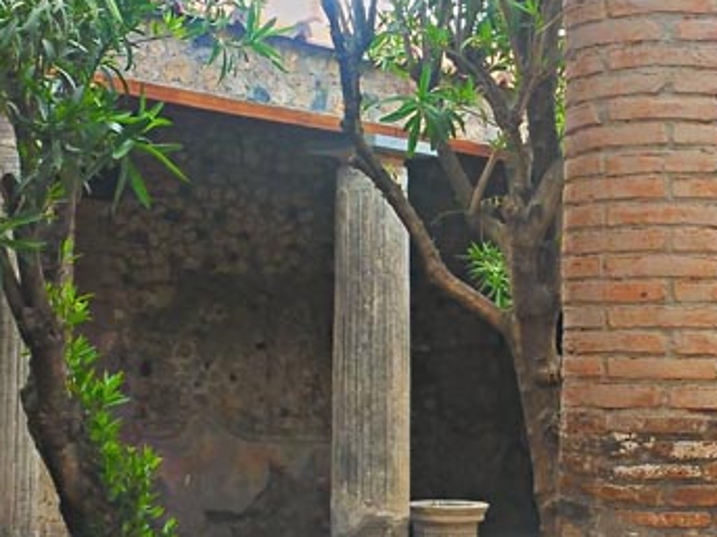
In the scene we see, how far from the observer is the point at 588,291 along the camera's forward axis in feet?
12.0

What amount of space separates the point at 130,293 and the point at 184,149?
3.96 feet

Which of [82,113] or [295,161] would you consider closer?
[82,113]

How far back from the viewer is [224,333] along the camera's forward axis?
1436 centimetres

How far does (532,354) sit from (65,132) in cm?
199

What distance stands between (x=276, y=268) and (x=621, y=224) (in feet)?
36.9

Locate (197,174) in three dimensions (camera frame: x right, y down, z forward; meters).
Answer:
(-1.26, -0.74, 14.08)

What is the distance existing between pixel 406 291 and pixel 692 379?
27.0ft

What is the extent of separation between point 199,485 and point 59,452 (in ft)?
23.5

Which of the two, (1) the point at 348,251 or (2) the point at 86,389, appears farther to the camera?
(1) the point at 348,251

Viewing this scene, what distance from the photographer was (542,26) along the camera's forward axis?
21.9ft

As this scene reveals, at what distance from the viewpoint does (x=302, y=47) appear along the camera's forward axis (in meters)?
11.5

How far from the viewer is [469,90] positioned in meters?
7.00

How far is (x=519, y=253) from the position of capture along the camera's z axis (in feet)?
22.3

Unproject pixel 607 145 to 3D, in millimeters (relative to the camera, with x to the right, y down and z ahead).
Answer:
(519, -258, 3655)

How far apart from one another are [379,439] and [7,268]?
5.11m

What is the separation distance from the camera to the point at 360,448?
1159 cm

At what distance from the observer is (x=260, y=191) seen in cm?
1458

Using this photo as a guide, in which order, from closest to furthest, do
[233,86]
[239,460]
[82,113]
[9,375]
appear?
[82,113] → [9,375] → [233,86] → [239,460]

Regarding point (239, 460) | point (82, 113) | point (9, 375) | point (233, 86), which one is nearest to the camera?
point (82, 113)

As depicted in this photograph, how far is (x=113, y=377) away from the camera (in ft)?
23.9

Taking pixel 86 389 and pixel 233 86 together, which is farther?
pixel 233 86

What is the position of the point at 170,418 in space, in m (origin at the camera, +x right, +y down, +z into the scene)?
(-1.46, 1.17, 13.93)
